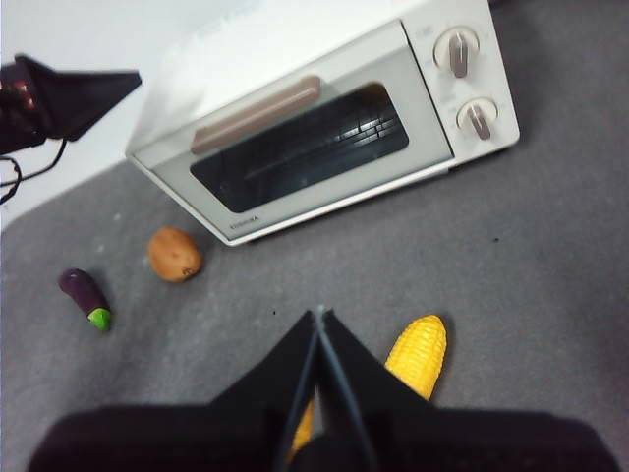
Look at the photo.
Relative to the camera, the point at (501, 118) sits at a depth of 42 centimetres.
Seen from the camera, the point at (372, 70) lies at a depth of 38 centimetres.
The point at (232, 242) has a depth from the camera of 56 centimetres.
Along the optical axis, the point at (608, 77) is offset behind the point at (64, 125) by 9 centimetres.
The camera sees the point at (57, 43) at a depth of 76 centimetres.
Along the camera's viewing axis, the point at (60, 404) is 58 centimetres out.
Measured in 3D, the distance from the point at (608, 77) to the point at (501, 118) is 15 centimetres.
